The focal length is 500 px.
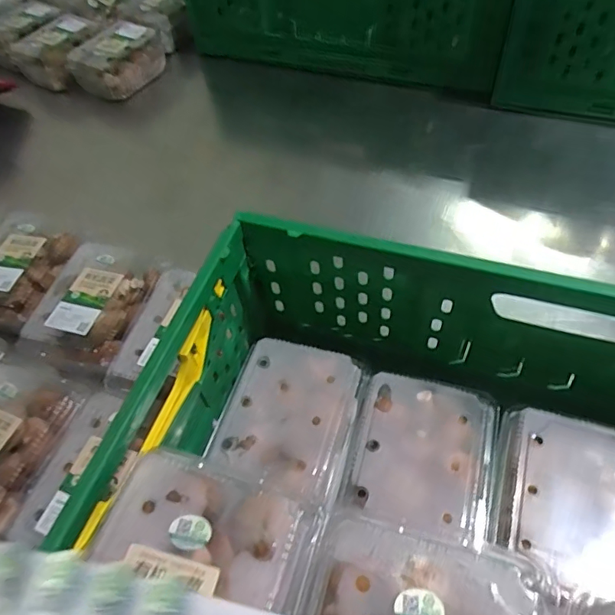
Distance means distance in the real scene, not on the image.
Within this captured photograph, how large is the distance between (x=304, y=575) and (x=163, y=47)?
0.976 m

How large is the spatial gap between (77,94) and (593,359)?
0.918m

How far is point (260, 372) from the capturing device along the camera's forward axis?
508mm

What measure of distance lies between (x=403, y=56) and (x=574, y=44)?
262 millimetres

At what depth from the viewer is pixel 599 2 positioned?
693 millimetres

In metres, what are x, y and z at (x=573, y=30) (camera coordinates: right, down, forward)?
(0.384, -0.399, 0.726)

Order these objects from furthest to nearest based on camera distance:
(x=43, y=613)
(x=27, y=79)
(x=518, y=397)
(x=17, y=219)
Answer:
(x=27, y=79), (x=17, y=219), (x=518, y=397), (x=43, y=613)

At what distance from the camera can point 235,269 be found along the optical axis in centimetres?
45.8

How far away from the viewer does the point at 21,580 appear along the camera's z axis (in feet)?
0.614

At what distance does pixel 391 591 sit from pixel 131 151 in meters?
0.636

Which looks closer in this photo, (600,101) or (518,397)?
(518,397)

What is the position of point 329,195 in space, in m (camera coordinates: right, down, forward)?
(0.037, -0.192, 0.861)

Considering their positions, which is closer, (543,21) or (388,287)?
(388,287)

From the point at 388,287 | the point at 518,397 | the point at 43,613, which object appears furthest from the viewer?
the point at 518,397

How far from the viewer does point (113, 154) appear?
26.66 inches

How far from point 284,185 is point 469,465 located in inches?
24.85

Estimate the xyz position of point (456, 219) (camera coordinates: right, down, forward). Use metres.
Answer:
(0.214, -0.126, 0.722)

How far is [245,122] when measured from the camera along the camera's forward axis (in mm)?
976

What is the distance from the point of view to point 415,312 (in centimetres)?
47.1

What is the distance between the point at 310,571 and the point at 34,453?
36.2cm

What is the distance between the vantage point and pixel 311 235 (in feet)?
1.411

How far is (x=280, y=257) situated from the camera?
477 millimetres

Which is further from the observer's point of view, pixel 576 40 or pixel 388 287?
pixel 576 40
